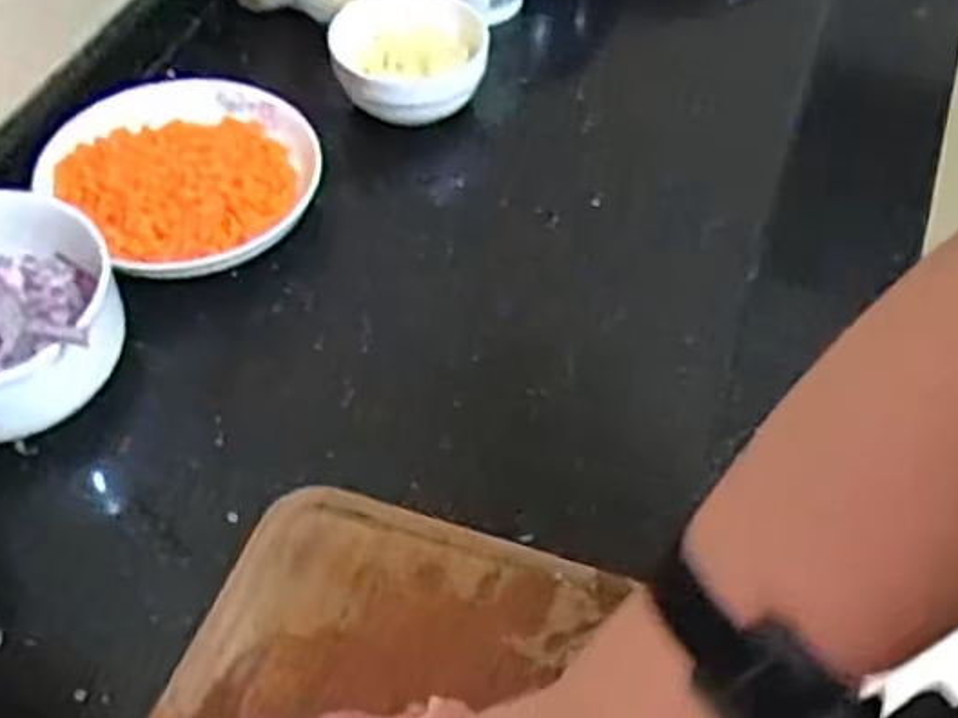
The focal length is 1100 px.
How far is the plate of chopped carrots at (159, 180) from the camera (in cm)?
75.4
